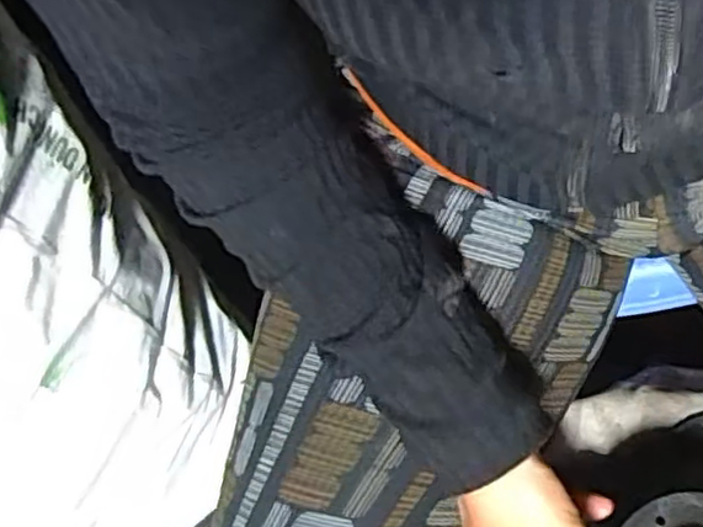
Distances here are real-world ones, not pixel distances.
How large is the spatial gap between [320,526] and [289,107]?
8.15 inches

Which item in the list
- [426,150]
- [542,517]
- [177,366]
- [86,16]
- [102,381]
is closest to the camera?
[86,16]

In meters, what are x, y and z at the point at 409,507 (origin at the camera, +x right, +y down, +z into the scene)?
(0.032, 0.128, 0.402)

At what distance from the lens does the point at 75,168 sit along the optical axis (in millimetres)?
504

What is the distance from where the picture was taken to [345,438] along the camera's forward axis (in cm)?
40.8

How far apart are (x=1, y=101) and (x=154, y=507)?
0.309 meters

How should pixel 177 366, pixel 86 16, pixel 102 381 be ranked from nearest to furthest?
pixel 86 16
pixel 102 381
pixel 177 366

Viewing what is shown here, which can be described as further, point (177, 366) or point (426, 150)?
point (177, 366)

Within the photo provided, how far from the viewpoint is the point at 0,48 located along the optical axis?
470 millimetres

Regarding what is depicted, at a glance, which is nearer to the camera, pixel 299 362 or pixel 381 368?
pixel 381 368

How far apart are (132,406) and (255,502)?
0.522 ft

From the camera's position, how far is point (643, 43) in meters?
0.216

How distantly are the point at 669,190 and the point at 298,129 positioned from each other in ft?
0.604

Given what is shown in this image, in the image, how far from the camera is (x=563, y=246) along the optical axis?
0.433m

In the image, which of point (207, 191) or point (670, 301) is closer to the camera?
point (207, 191)

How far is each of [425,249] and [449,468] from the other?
0.106 m

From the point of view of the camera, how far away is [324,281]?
1.213 ft

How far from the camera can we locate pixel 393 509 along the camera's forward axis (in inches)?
15.80

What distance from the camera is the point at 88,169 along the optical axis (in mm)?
516

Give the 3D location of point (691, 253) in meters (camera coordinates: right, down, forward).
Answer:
(0.211, -0.007, 0.451)

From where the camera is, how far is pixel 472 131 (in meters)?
0.366

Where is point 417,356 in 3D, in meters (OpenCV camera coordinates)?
(0.033, 0.043, 0.359)

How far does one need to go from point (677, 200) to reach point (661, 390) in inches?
6.20
